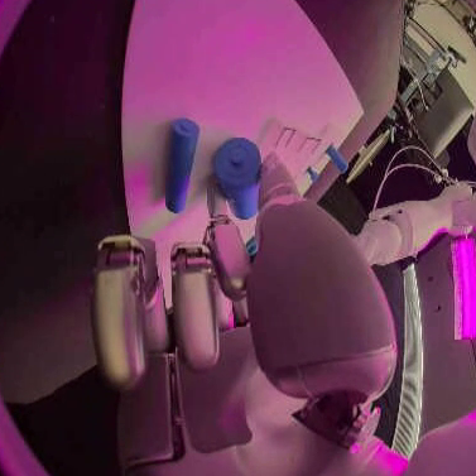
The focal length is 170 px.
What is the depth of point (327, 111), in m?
0.18
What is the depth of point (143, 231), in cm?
11.3
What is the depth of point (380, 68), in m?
0.19
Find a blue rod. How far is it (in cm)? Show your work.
Pixel: (179, 164)
Endpoints: (173, 212), (186, 118)
Apparent size = sqrt((186 - 173)^2 + (212 - 118)^2) = 95 px
Physical size ≈ 4.8 cm
Depth = focal length * physical size / apparent size = 170 * 4.8 / 95 = 8.6 cm
